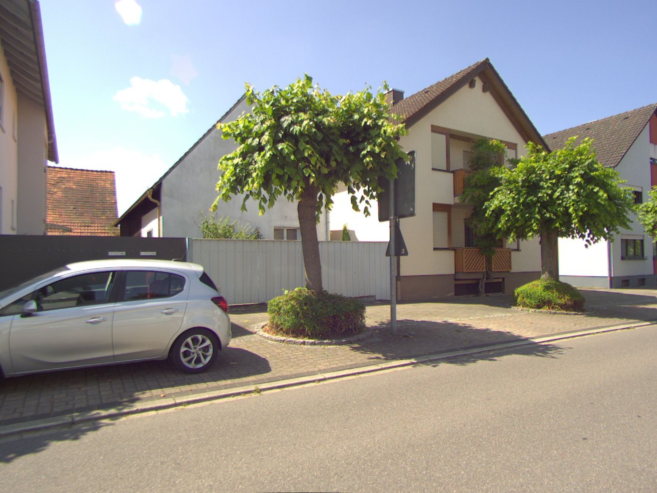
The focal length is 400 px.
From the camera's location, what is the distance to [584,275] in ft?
75.3

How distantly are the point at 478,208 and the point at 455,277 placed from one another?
8.53 feet

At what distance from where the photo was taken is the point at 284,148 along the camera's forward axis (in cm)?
654

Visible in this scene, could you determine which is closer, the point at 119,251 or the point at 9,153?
the point at 119,251

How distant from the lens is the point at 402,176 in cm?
836

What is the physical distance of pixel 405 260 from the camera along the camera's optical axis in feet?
46.6

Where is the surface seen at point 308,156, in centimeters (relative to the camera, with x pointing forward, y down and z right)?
(666, -142, -34)

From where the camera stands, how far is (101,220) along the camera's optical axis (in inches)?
1058

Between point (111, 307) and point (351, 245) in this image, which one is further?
point (351, 245)

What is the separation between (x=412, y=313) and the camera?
10.5 m

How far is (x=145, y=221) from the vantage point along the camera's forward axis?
47.6 feet

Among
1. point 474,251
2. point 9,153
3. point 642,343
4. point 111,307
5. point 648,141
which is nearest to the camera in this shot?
point 111,307

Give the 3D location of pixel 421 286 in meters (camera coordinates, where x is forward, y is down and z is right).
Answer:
(14.62, 1.38, 3.31)

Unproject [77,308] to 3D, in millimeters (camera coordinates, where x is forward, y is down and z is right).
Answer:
(4671, 713, -2997)

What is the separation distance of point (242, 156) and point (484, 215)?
34.0 feet

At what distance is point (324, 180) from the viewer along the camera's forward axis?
7.74m

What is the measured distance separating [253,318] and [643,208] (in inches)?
827

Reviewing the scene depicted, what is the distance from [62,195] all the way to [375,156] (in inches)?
1058

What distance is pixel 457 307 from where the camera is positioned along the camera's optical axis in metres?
11.9

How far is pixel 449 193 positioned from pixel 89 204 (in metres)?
24.3

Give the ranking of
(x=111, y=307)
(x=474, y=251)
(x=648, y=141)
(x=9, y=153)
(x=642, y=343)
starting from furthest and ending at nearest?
1. (x=648, y=141)
2. (x=474, y=251)
3. (x=9, y=153)
4. (x=642, y=343)
5. (x=111, y=307)

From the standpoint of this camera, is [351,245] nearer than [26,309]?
No

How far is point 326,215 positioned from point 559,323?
28.1ft
